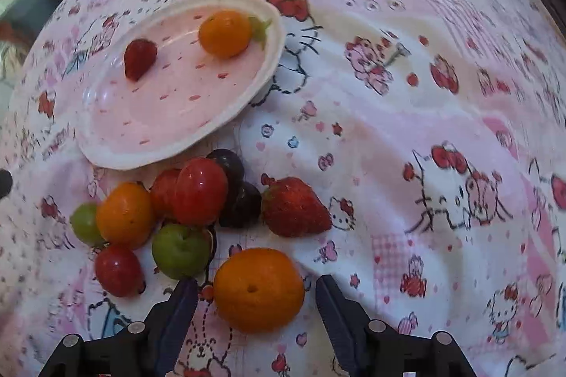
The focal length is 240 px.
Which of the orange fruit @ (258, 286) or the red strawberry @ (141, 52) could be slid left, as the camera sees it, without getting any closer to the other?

the red strawberry

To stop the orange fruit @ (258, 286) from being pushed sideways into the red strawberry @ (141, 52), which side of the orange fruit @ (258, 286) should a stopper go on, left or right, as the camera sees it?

left

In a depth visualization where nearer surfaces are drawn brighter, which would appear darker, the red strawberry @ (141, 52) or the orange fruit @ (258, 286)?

the red strawberry

